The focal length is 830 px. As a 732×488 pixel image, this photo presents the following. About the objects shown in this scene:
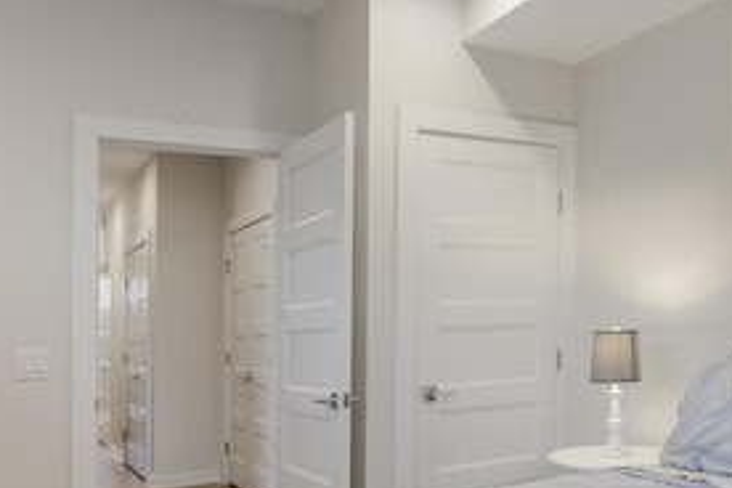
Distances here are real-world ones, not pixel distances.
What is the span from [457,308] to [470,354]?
20cm

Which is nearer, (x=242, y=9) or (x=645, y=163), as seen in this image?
(x=645, y=163)

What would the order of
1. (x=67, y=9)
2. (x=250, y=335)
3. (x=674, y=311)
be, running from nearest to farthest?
1. (x=674, y=311)
2. (x=67, y=9)
3. (x=250, y=335)

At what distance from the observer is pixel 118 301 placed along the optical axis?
27.7 ft

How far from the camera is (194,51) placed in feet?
12.8

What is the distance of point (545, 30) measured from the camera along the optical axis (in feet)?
11.3

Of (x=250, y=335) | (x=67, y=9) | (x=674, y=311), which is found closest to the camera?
(x=674, y=311)

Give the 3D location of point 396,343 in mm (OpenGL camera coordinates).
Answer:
(133, -402, -3325)

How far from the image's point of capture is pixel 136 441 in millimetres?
7089

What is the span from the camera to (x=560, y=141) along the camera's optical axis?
3.78m

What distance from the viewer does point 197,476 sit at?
648 cm

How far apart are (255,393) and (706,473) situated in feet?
13.4

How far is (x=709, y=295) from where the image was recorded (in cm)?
298

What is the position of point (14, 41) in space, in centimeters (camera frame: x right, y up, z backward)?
(-136, 79, -364)

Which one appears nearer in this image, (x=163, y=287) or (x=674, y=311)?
(x=674, y=311)

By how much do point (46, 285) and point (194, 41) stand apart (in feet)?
4.06

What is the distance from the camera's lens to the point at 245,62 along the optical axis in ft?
13.1

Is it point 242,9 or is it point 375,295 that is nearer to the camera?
point 375,295

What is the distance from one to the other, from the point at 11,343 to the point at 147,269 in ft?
11.1

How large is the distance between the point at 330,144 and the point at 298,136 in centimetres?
63

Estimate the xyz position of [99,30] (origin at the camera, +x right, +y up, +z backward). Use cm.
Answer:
(-108, 88, -377)

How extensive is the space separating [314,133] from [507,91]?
87cm

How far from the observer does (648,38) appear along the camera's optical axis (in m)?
3.40
